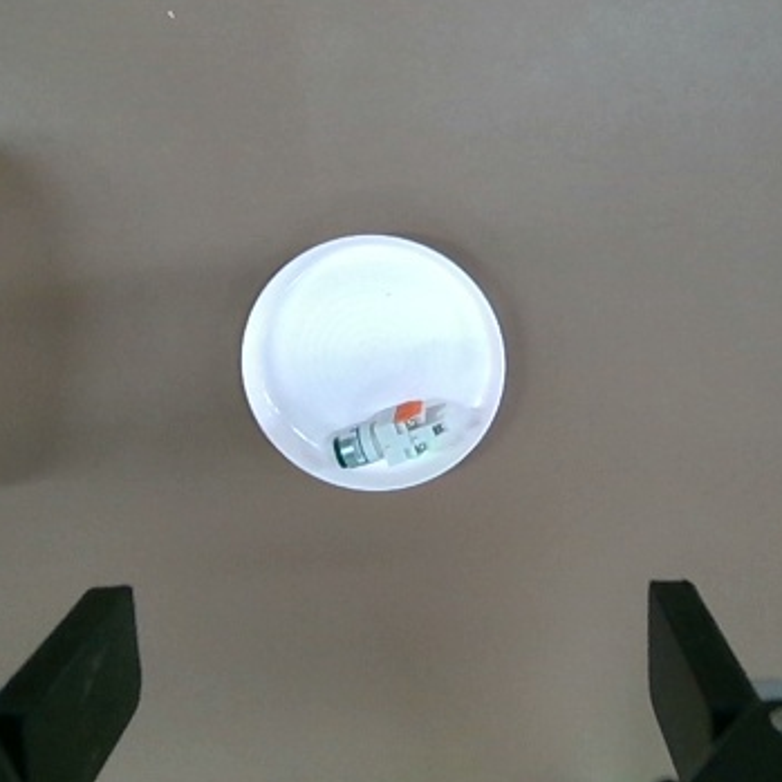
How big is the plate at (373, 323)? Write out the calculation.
Actual span ≈ 18.4 cm
Edge pixels: (243, 362), (503, 362)
Span in pixels = 503 - 243 = 260 px
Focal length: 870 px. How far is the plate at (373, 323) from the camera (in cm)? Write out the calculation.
Depth = focal length · actual span / span in pixels = 870 · 18.4 / 260 = 61.6 cm
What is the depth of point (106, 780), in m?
0.69
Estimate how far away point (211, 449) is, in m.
0.64
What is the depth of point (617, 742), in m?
0.67
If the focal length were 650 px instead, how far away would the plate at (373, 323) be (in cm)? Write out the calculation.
Depth = focal length · actual span / span in pixels = 650 · 18.4 / 260 = 46.0 cm
